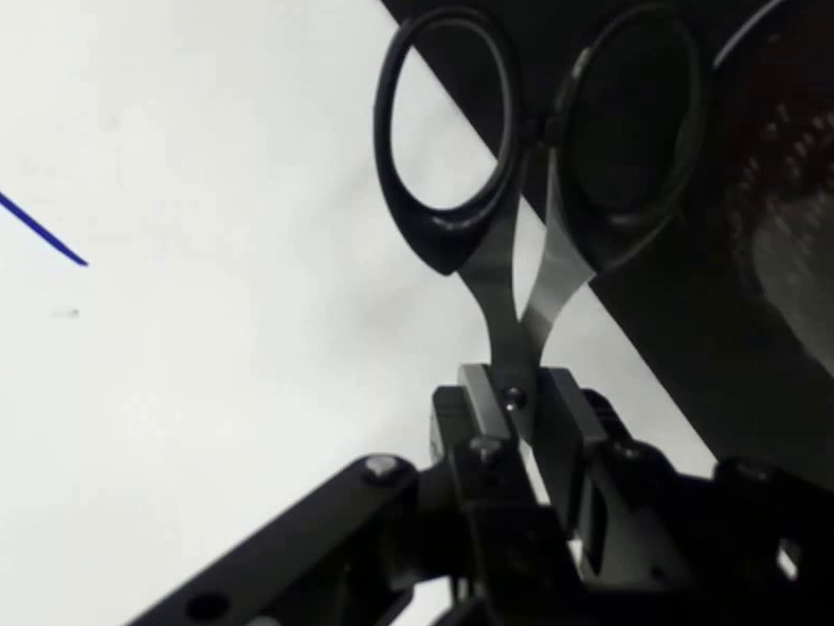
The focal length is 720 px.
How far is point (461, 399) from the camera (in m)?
0.152
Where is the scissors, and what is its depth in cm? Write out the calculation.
Location: (457, 238)
Edge pixels: (396, 225), (667, 222)
Apparent size = sqrt((667 - 396)^2 + (225 - 222)^2) = 271 px
True size: about 5.8 cm
Distance = focal length * true size / apparent size = 720 * 5.8 / 271 = 15.4 cm
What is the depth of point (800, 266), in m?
0.138
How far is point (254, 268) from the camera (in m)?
0.198
